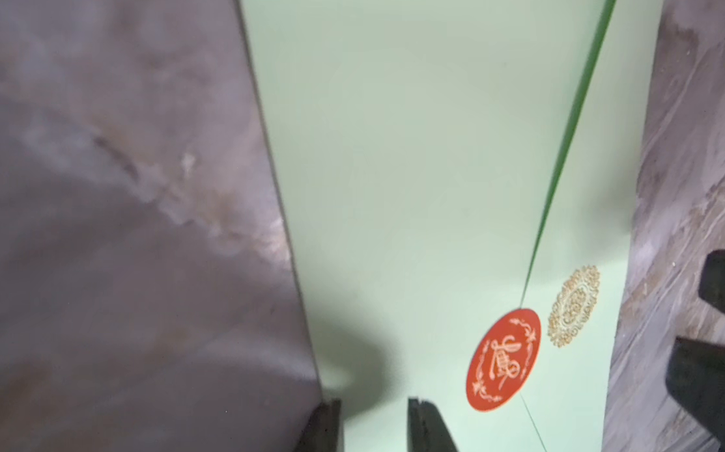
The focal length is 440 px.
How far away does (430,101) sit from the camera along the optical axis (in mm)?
83

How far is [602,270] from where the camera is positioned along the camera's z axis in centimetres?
14.1

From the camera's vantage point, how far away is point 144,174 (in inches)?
2.47

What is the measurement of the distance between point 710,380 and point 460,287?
55 mm

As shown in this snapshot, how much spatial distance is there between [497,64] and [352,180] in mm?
39

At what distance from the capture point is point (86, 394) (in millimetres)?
71

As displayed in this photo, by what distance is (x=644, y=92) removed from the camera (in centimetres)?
11.9

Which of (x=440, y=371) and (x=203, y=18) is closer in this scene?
(x=203, y=18)

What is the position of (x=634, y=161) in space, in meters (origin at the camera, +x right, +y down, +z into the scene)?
(0.082, -0.019, 0.129)

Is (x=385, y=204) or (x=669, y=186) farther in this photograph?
(x=669, y=186)

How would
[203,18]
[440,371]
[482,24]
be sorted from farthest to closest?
[440,371]
[482,24]
[203,18]

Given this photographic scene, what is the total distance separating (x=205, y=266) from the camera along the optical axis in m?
0.07

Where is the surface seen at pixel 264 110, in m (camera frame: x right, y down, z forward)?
(-0.015, -0.017, 0.068)

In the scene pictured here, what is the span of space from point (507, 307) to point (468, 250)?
2.7cm

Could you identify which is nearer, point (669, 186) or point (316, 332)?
point (316, 332)

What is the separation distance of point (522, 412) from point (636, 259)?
0.06 metres

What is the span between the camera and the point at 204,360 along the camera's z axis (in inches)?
3.11

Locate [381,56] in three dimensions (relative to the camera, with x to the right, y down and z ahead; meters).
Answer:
(0.003, -0.028, 0.074)

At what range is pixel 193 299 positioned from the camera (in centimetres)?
7.4

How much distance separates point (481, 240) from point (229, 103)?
0.07 m

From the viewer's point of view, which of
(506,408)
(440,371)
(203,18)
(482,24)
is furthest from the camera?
(506,408)

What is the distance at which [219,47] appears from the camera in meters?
0.06
